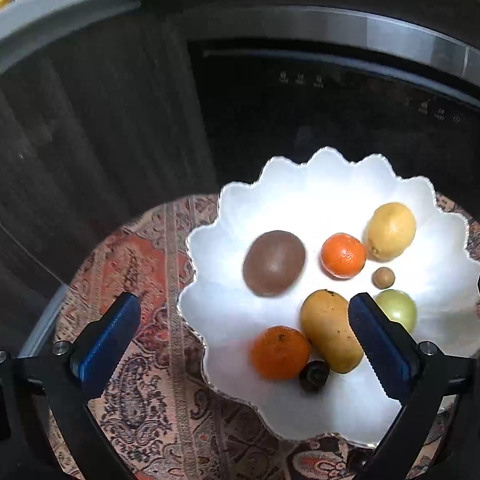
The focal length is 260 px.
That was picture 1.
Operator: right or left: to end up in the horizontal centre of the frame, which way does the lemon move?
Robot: left
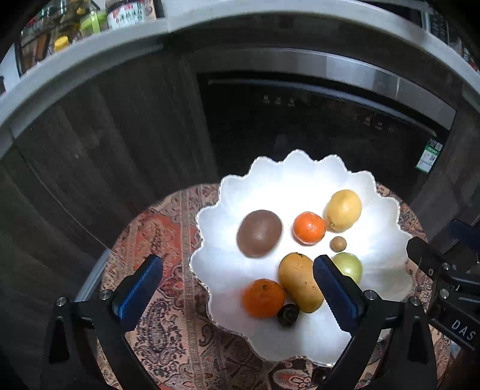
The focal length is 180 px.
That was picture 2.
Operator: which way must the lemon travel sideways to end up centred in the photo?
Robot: left
